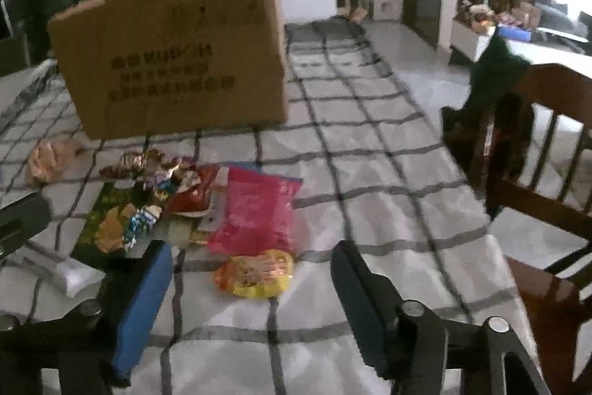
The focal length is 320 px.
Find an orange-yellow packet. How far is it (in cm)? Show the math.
Location: (257, 274)
Endpoints: (214, 282), (293, 270)
Apparent size = sqrt((293 - 214)^2 + (282 - 270)^2) = 80 px
Actual size: about 4.7 cm
Depth = focal length * actual size / apparent size = 320 * 4.7 / 80 = 18.8 cm
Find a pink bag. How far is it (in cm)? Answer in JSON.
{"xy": [257, 217], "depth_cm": 20.0}
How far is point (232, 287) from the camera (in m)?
0.17
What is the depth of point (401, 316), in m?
0.07
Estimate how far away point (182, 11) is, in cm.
24.1
